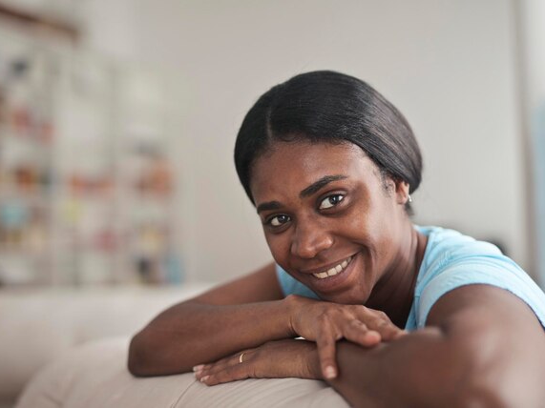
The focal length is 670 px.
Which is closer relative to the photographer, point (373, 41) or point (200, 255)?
point (373, 41)

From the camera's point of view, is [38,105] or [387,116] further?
[38,105]

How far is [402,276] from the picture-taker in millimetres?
1286

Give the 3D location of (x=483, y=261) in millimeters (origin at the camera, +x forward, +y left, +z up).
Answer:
(1013, -318, -87)

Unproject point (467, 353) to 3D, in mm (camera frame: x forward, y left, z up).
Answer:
(746, -216, -166)

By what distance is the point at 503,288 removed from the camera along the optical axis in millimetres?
922

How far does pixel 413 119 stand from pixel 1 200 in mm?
3153

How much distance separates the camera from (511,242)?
5.07 meters

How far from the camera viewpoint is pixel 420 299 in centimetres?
103

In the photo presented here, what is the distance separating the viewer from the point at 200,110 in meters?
6.69

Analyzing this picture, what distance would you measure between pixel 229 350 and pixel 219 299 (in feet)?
0.87

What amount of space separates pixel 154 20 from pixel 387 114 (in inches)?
235

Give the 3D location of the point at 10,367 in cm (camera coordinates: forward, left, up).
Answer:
(195, 75, -47)

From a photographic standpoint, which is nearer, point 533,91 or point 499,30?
point 533,91

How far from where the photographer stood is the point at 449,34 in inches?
204

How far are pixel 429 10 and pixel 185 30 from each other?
2.52m

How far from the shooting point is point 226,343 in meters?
1.18

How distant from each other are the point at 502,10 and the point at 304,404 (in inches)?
189

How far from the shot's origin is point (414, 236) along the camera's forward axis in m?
1.32

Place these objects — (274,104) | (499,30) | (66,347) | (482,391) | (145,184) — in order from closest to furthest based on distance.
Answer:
(482,391) → (274,104) → (66,347) → (499,30) → (145,184)

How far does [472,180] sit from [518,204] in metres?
0.38

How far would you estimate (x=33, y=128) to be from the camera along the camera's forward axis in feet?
17.1

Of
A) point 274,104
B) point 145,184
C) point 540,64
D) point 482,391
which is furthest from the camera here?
point 145,184
